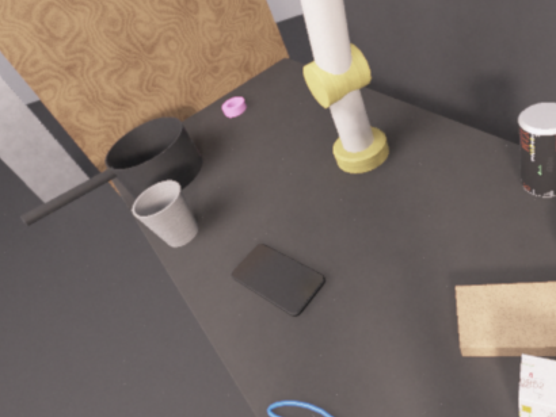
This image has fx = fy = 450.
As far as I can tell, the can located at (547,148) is 21.1 in from the camera.
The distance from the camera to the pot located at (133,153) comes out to 40.4 in.
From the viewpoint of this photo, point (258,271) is 27.6 in away.
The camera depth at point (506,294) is 20.0 in.
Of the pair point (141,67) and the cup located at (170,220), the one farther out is point (141,67).
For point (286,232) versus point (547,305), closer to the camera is point (547,305).
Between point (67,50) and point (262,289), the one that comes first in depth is point (262,289).
